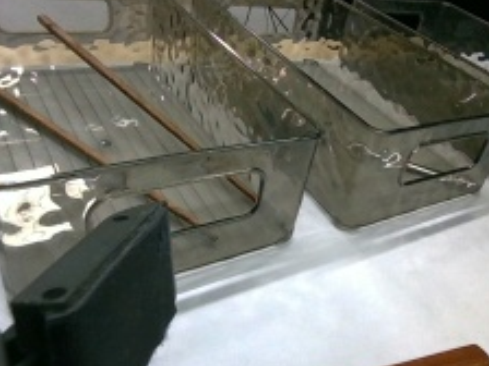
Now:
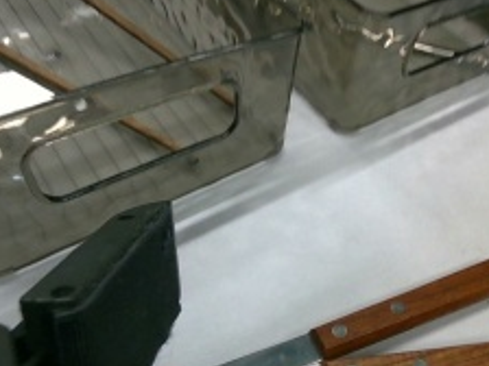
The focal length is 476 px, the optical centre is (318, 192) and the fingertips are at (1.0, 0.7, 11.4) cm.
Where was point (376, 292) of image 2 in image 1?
[368, 364]
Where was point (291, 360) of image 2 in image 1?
out of view
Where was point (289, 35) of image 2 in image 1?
[307, 140]
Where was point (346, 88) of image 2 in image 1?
[349, 192]
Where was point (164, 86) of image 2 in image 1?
[195, 169]
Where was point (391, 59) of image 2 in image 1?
[389, 171]
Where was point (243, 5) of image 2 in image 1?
[272, 118]
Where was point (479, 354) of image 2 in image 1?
out of view
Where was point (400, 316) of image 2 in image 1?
out of view
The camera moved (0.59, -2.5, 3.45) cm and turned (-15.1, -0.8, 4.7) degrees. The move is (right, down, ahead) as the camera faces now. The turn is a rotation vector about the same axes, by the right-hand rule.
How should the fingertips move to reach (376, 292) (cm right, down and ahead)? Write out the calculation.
In image 1: (368, 364)
Lens distortion: small
Corrected for the turn = (368, 364) rotated by (15.1, 0.8, -4.7) degrees = (380, 227)
Parallax in y = 227 - 292 = -65 px
Pixels from centre = 227 - 192 = 35 px
Depth = (focal length * move down - pixels from centre * move ahead) / parallax = (476 * (-2.5) - 35 * 3.45) / (-65) = (-1190 - 120.75) / (-65) = -1310.75 / (-65) = 20.2 cm
Right of the camera = (x - centre x) * depth / focal length = (376 - 318) * 20.2 / 476 = 2.5 cm
Down from the camera = (y - centre y) * depth / focal length = (292 - 192) * 20.2 / 476 = 4.2 cm
Offset = (right, down, depth) - fingertips = (2.5, 4.2, 20.2) - (1.0, 0.7, 11.4) = (1.5, 3.5, 8.8) cm
Between the fingers? no
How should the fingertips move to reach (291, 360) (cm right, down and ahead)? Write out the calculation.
In image 1: out of view, so can't triangulate
Estimated depth ~ 17.5 cm
Right of the camera = (x - centre x) * depth / focal length = (291 - 318) * 17.5 / 476 = -1.0 cm
Down from the camera = (y - centre y) * depth / focal length = (360 - 192) * 17.5 / 476 = 6.2 cm
Offset = (right, down, depth) - fingertips = (-1.0, 6.2, 17.5) - (1.0, 0.7, 11.4) = (-2.0, 5.5, 6.1) cm
Between the fingers? no
